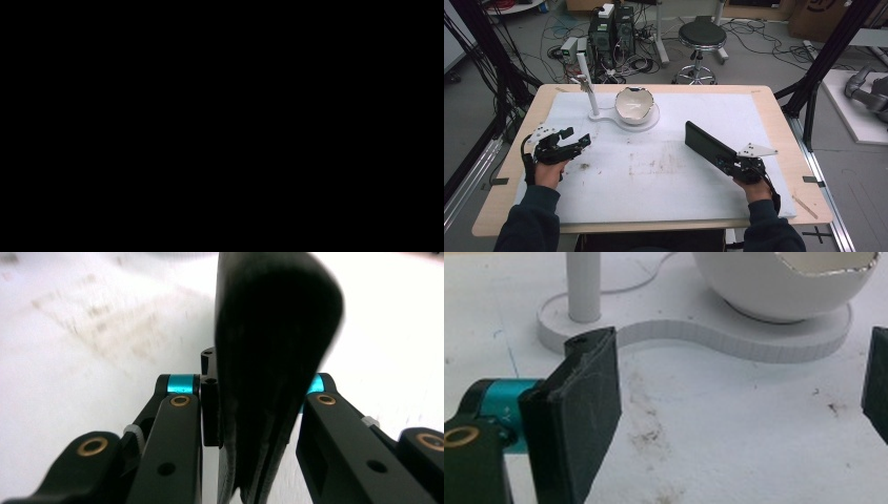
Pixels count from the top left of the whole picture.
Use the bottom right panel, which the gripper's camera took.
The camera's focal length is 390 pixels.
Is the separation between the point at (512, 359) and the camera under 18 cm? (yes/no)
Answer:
No
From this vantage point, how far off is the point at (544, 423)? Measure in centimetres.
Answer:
I'd say 7.4 cm.
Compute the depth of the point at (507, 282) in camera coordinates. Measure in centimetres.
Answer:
The depth is 30.2 cm.
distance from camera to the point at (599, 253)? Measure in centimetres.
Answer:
Depth: 22.9 cm.
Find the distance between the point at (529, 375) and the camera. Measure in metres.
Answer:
That's 0.234 m.
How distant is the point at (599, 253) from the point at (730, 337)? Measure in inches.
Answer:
Straight line: 4.0 in.
